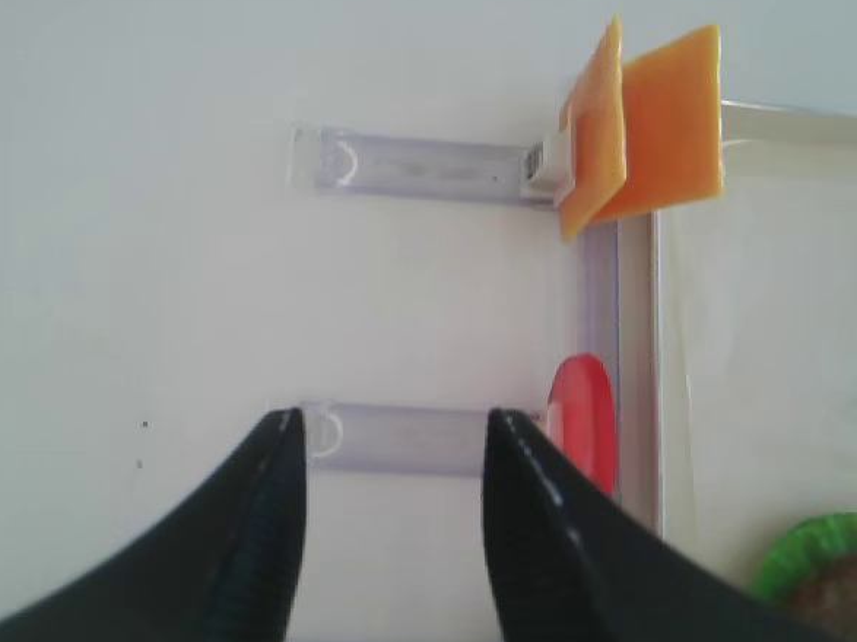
Projected onto the approach axis, the distance from the fingertips to the tomato slice near (584, 419) comes to 16.7 cm.
With respect to the fingers, the tomato slice near (584, 419) is located on the right.
